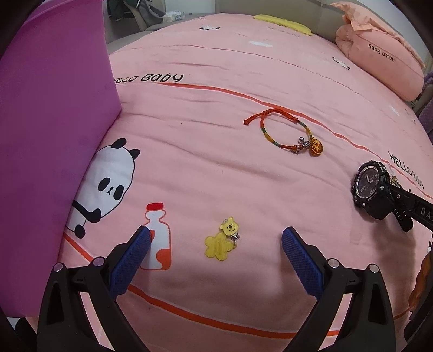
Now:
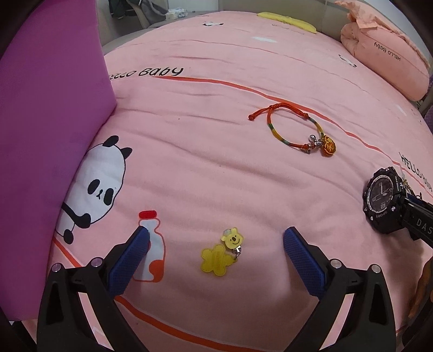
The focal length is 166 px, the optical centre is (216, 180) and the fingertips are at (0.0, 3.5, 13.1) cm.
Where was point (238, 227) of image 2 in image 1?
[235, 216]
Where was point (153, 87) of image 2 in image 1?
[155, 93]
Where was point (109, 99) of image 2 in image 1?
[115, 104]
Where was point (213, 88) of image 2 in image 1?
[212, 94]
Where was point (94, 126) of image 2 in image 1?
[100, 130]
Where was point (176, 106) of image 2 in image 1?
[178, 112]
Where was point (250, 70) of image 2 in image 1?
[246, 77]
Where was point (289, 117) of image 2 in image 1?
[281, 121]
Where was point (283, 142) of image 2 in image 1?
[274, 143]
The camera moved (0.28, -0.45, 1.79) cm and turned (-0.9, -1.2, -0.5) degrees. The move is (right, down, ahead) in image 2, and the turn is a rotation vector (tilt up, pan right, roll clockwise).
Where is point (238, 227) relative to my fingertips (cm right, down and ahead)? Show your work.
In image 1: (235, 216)
Lens distortion: small
Corrected for the turn = (235, 216) rotated by (0.9, 1.2, 0.5) degrees = (238, 214)
Parallax in y = 214 - 227 = -13 px
Pixels from centre = 214 - 180 = 34 px
Depth = (focal length * move down - pixels from centre * move ahead) / parallax = (166 * (-0.45) - 34 * 1.79) / (-13) = (-74.7 - 60.86) / (-13) = -135.56 / (-13) = 10.4 cm
Right of the camera = (x - centre x) * depth / focal length = (238 - 216) * 10.4 / 166 = 1.4 cm
Down from the camera = (y - centre y) * depth / focal length = (227 - 180) * 10.4 / 166 = 2.9 cm
Offset = (right, down, depth) - fingertips = (1.4, 2.9, 10.4) - (0.0, 3.5, 13.1) = (1.4, -0.6, -2.7) cm
Is that point where the fingertips would close? maybe
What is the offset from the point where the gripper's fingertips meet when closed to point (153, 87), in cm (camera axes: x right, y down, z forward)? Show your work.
In image 1: (155, 93)
Lens distortion: too large to triangulate
Depth by eye: about 18.9 cm
Right of the camera: about -8.7 cm
Down from the camera: about -12.7 cm
Offset = (right, down, depth) - fingertips = (-8.7, -12.7, 18.9) - (0.0, 3.5, 13.1) = (-8.7, -16.2, 5.8) cm
Is that point where the fingertips would close? no
